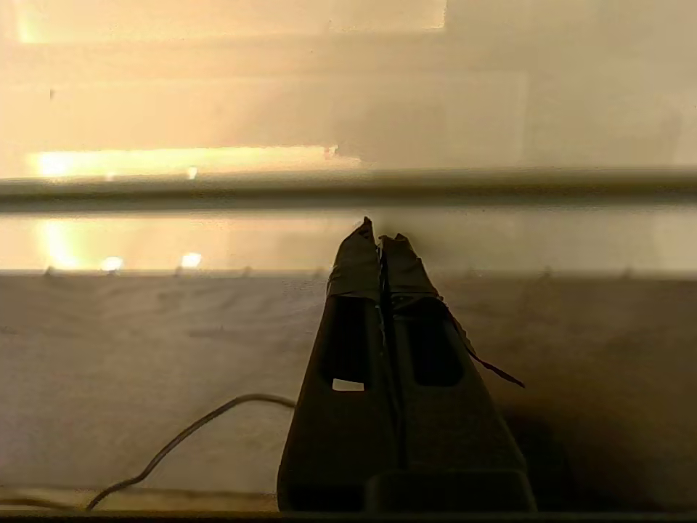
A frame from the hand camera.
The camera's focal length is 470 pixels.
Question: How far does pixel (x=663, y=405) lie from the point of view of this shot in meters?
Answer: Seen from the camera, pixel (x=663, y=405) lies at a depth of 0.547 m.

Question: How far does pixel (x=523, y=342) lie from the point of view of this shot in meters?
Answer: Seen from the camera, pixel (x=523, y=342) lies at a depth of 0.538 m.

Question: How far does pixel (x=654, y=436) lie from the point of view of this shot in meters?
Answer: Seen from the camera, pixel (x=654, y=436) lies at a depth of 0.559 m.

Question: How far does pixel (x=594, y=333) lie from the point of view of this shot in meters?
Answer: Seen from the camera, pixel (x=594, y=333) lies at a depth of 0.530 m.

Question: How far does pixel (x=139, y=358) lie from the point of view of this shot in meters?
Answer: Seen from the camera, pixel (x=139, y=358) lies at a depth of 0.614 m.

